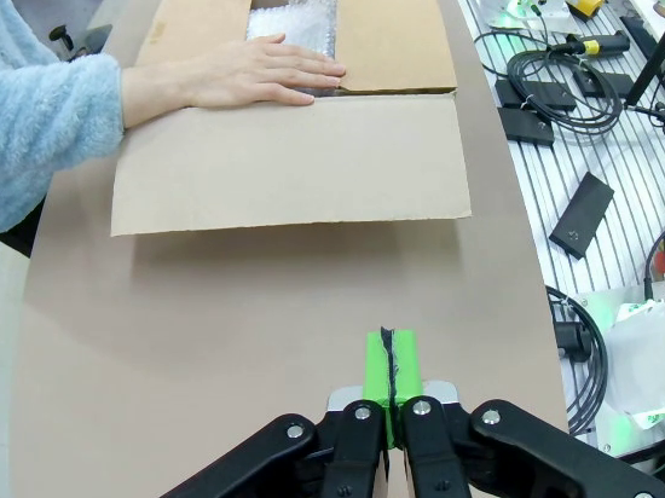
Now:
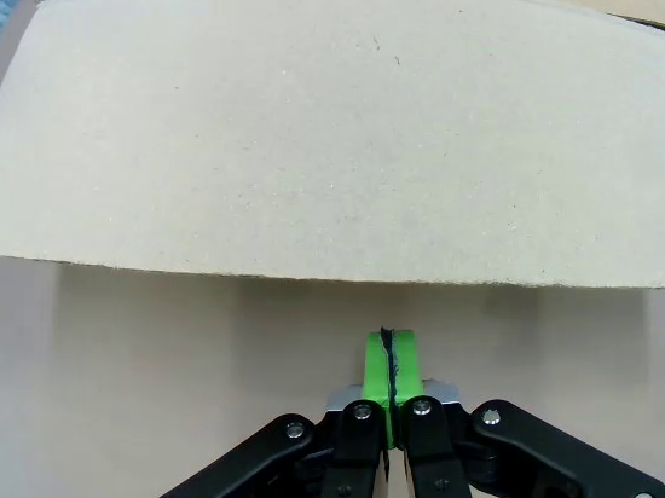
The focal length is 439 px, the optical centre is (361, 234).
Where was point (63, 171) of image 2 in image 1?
[156, 184]
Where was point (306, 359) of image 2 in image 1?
[261, 284]
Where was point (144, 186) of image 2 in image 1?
[190, 187]
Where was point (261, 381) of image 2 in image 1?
[239, 296]
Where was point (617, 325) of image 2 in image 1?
[438, 262]
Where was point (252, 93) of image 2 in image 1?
[228, 154]
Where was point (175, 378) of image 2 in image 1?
[195, 299]
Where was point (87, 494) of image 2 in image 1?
[138, 374]
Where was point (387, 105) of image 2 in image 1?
[276, 154]
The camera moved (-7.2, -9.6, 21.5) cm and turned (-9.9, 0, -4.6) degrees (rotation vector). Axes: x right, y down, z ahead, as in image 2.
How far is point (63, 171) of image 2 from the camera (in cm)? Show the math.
In image 1: (156, 184)
Lens distortion: too large to triangulate
Estimated depth ~ 12.0 cm
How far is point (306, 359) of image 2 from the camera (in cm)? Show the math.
In image 1: (261, 284)
Lens distortion: small
Without the rotation = (261, 284) rotated by (9.9, 0, 4.6) degrees = (261, 200)
Disparity in y = 200 - 359 = -159 px
Pixels from centre = 200 - 234 = -34 px
Depth = (focal length * move down - pixels from centre * move ahead) / disparity = (439 * (-9.6) - (-34) * 21.5) / (-159) = (-4214.4 - (-731)) / (-159) = -3483.4 / (-159) = 21.9 cm
